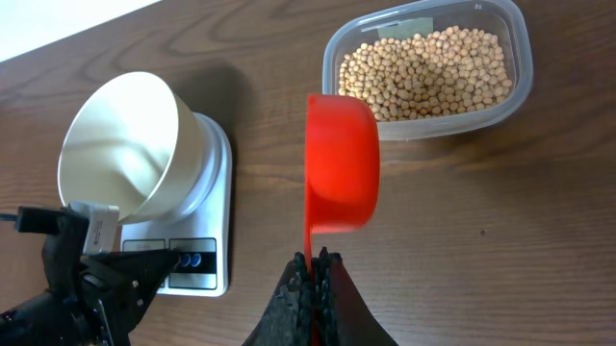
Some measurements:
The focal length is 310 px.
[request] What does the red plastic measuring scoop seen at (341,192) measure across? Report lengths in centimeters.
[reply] 2.3 centimeters
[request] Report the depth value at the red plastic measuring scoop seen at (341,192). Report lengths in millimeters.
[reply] 93 millimeters
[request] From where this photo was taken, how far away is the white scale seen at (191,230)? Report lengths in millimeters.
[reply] 355 millimeters
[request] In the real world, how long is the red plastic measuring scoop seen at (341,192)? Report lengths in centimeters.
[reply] 4.5 centimeters
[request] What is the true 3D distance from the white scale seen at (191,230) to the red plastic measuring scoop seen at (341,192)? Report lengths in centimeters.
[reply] 30.4 centimeters
